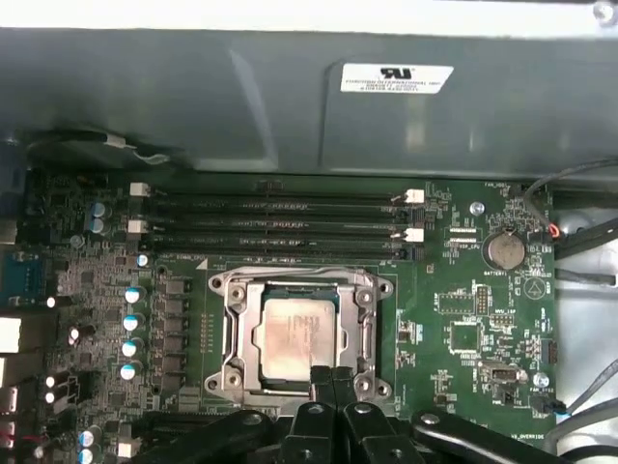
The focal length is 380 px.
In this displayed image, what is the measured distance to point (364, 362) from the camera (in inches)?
8.20

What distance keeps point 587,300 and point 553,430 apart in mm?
83

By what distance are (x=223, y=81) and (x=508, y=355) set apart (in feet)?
0.663

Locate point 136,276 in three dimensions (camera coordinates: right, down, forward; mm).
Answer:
(-96, 23, 217)

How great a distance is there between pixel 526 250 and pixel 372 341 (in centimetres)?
10.2

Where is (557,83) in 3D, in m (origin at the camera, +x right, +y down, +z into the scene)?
(0.074, -0.045, 0.111)

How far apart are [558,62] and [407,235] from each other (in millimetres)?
112

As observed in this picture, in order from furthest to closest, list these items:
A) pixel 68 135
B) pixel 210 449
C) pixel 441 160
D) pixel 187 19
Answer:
1. pixel 441 160
2. pixel 68 135
3. pixel 210 449
4. pixel 187 19

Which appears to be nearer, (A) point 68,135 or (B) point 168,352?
(A) point 68,135

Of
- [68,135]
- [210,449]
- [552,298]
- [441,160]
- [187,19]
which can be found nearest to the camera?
[187,19]

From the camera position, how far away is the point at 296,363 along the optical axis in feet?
0.670

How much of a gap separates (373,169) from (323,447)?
0.505 feet

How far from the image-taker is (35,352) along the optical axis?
0.205m

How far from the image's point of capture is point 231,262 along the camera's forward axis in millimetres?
218

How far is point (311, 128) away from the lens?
0.151 metres

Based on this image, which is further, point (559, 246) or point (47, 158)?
point (559, 246)

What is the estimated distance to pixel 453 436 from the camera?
100 millimetres

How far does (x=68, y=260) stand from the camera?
218 millimetres

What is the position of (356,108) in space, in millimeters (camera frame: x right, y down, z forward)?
(17, -44, 133)

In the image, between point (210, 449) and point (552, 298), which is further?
point (552, 298)

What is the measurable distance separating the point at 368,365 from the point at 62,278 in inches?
7.06

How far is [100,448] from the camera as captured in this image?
209 mm

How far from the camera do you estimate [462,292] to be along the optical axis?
214 mm
